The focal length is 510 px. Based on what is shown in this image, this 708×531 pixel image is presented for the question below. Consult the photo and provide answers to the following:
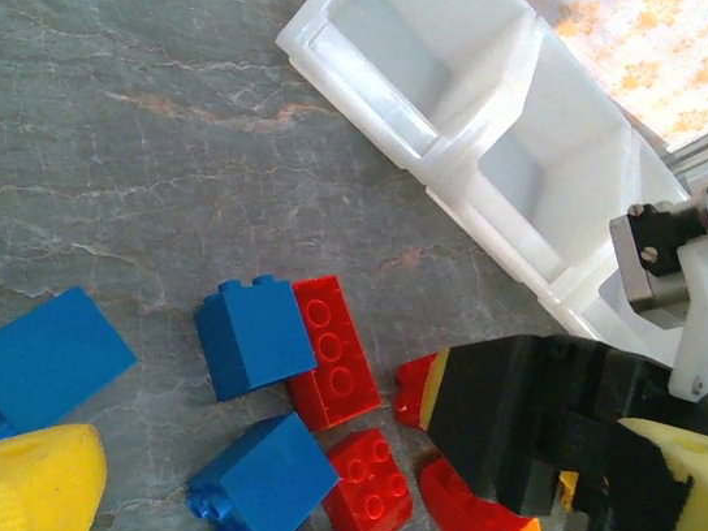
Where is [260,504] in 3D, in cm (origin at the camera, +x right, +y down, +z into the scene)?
(-3.2, 8.1, 17.4)

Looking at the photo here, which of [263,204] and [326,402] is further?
[263,204]

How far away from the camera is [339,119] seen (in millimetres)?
323

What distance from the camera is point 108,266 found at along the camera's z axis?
20.3 cm

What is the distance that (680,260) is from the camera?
0.180 meters

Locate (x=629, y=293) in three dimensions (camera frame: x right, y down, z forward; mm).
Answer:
(102, 10, 191)

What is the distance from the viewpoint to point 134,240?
214 millimetres

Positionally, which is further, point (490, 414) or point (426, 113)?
point (426, 113)

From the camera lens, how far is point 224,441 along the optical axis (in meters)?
0.206

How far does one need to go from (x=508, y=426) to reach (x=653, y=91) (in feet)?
2.261

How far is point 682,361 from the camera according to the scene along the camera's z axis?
16.6cm

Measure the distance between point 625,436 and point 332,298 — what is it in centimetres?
16.3

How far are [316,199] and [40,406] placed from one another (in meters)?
0.175

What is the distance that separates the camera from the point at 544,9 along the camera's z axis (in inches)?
22.87

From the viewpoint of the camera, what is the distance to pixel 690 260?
0.576ft

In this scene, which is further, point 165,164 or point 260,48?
point 260,48

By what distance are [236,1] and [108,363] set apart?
0.241 m
